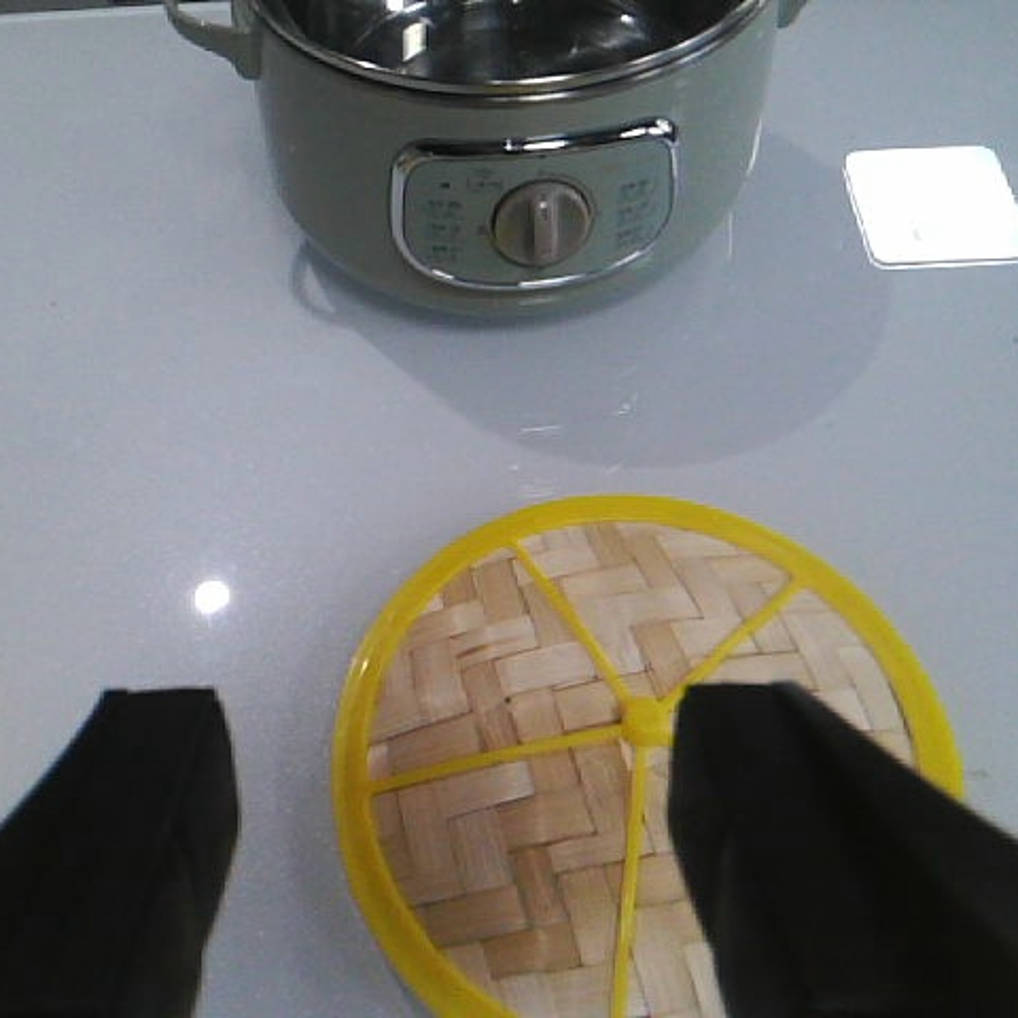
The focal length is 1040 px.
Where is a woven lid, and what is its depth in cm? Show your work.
Location: (520, 679)
Opposite edges: (392, 961), (816, 560)
Apparent size = √((816 - 392)² + (961 - 560)²) = 584 px
Real size ≈ 21.9 cm
Distance = focal length · real size / apparent size = 1040 · 21.9 / 584 = 39.0 cm
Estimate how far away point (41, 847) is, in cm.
8.0
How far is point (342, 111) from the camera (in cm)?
42.5
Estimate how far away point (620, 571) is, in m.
0.408
